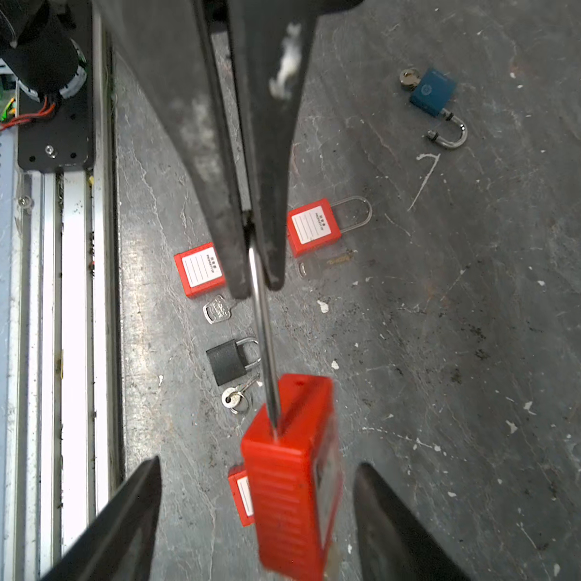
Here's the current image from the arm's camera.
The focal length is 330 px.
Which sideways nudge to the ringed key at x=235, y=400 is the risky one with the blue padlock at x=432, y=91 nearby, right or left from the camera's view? Right.
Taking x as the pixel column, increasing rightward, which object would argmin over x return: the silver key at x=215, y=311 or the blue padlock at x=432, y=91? The silver key.
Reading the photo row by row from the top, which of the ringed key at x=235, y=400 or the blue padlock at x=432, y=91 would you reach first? The blue padlock.
